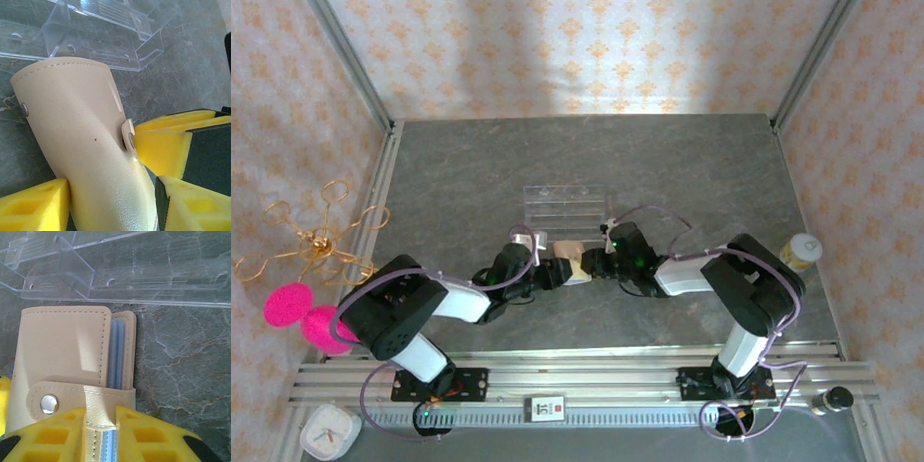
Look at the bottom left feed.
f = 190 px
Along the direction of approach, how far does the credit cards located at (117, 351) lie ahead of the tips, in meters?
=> 0.021
